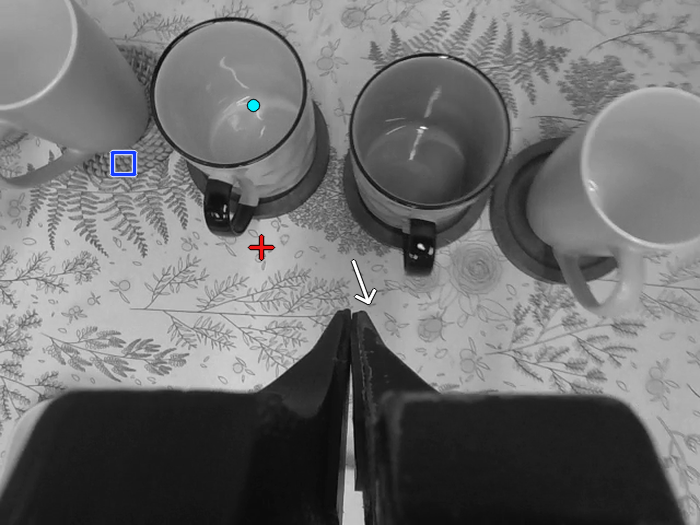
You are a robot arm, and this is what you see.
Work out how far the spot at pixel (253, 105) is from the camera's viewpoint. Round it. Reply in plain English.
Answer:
Maybe 32 cm.
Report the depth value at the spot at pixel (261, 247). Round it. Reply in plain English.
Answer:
The spot at pixel (261, 247) sits about 32 cm away.
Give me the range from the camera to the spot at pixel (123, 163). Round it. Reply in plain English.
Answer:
That's 33 cm.
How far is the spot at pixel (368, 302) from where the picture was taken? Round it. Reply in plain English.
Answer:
Somewhere near 32 cm.
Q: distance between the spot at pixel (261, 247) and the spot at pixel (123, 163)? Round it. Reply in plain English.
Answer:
My estimate is 13 cm.
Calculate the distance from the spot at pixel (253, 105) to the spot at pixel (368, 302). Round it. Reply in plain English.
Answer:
Around 17 cm, point to point.
